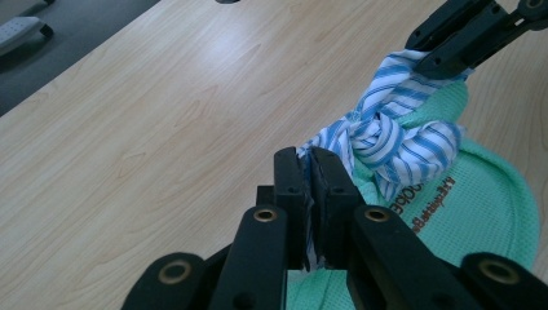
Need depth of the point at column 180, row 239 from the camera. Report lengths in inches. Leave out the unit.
8.5
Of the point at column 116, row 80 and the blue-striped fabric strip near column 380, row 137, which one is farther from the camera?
point at column 116, row 80
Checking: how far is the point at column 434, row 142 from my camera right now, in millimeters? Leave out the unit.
140
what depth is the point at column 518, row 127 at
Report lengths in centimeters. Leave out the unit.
22.3
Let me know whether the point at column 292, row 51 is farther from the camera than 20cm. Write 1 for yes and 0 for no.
1
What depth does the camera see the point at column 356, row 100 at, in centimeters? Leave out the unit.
25.9
